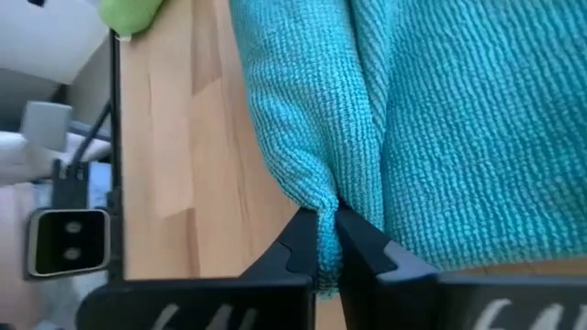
<question>Which has the lower depth value, the surface at <141, 223> or the surface at <351, 299>?</question>
<answer>The surface at <351, 299></answer>
<question>What is the depth value of the surface at <371, 315>? [centimetres]</question>
<answer>6.2 cm</answer>
<question>depth from camera for the surface at <437, 225>
[centimetres]</question>
<answer>9.5 cm</answer>
<question>Which object lies further away from the lens, the surface at <217, 141> or the surface at <358, 75>?</question>
<answer>The surface at <217, 141></answer>
<question>What's the camera depth reading for the surface at <371, 140>? [centimetres]</question>
<answer>10.1 cm</answer>
